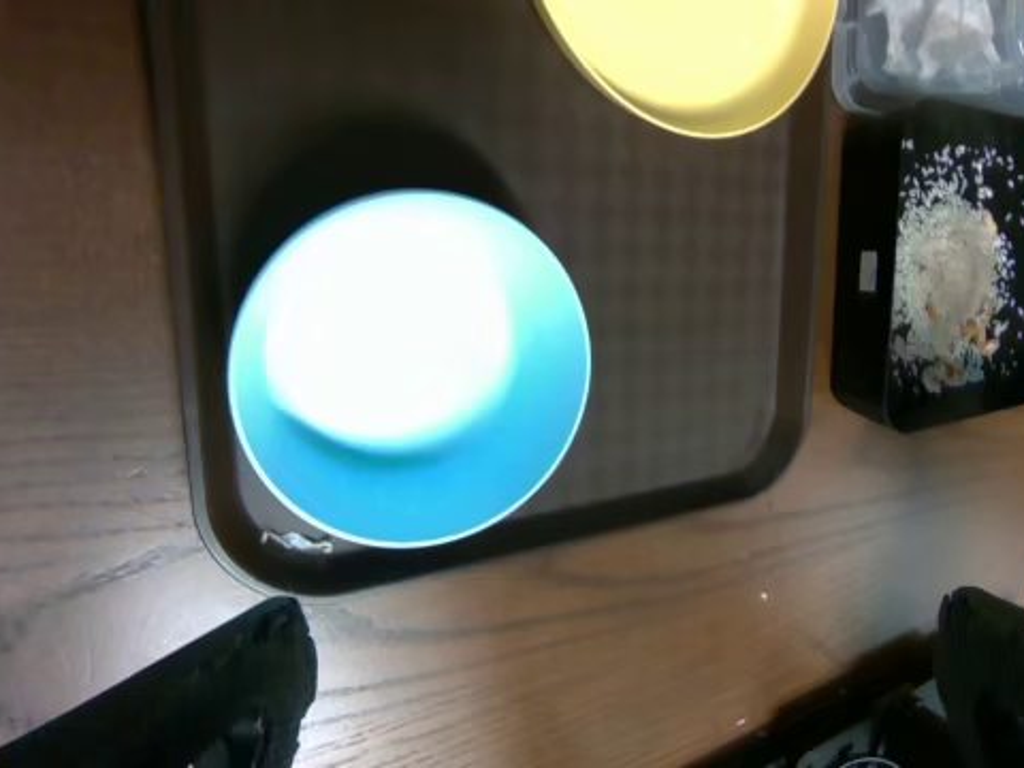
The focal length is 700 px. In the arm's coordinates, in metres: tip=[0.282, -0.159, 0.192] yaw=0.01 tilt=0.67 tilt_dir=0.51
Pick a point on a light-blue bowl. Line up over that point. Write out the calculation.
Light-blue bowl: pixel (408, 368)
Where the gripper would land: (307, 405)
Error right in the image ≈ 0.037 m
Error up in the image ≈ 0.012 m
Image right, in the arm's axes = (cos(yaw), sin(yaw)) = (cos(0.01), sin(0.01)) = (1.000, 0.010)
Image up, in the arm's axes = (-sin(yaw), cos(yaw)) = (-0.010, 1.000)
Move = error right × image right + error up × image up = 0.037 × (1.000, 0.010) + 0.012 × (-0.010, 1.000) = (0.037, 0.012) m
Goal = tip + move = (0.282, -0.159) + (0.037, 0.012) = (0.319, -0.147) m
Length of the move = √(0.037² + 0.012²) = 0.039 m
Lined up already (within 0.02 m)? 0.039 ≥ 0.02, so no
